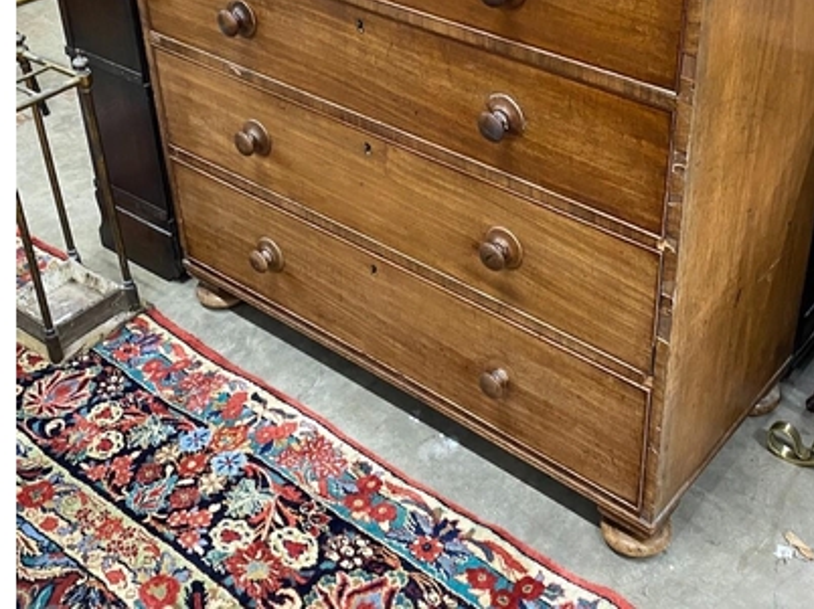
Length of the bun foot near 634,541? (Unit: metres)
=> Approx. 0.10 metres
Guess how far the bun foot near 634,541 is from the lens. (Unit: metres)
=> Approx. 2.44 metres
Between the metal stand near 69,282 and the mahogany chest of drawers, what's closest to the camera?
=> The mahogany chest of drawers
